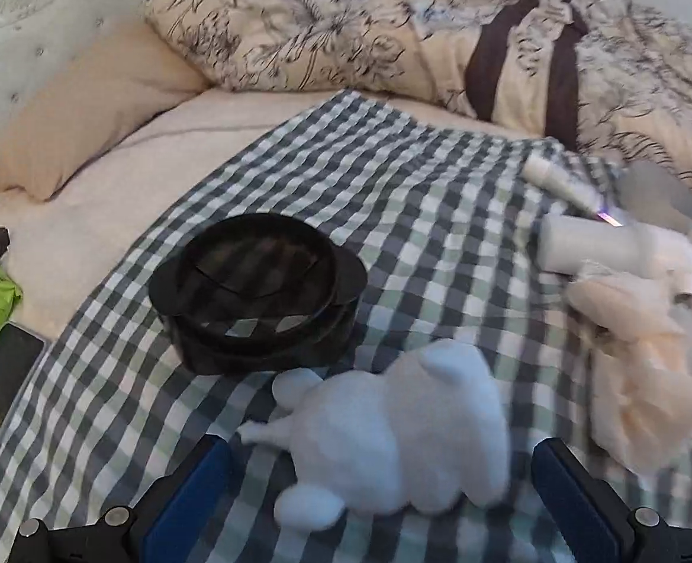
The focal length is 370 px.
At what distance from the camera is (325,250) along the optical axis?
0.418 ft

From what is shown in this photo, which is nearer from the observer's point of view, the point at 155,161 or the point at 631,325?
the point at 631,325

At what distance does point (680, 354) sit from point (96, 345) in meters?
0.264

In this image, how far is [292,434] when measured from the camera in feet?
0.315

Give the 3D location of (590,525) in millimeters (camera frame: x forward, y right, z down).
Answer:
(56, 57, 55)

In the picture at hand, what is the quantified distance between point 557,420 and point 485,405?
5.7cm

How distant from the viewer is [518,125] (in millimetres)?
317

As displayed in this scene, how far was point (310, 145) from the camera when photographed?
27.9cm

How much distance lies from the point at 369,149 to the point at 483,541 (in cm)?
25.9

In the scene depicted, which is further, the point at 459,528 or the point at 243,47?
the point at 243,47

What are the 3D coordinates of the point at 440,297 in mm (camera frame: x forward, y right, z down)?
(159, 42, 7)

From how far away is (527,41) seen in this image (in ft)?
1.036

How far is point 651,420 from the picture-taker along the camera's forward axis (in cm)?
8.6

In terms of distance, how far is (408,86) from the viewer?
0.366 meters

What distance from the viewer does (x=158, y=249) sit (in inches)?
7.60

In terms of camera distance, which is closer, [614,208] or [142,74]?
[614,208]

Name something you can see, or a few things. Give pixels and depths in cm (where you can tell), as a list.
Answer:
- white plush toy (401, 434): 8.6 cm
- black dish (259, 291)
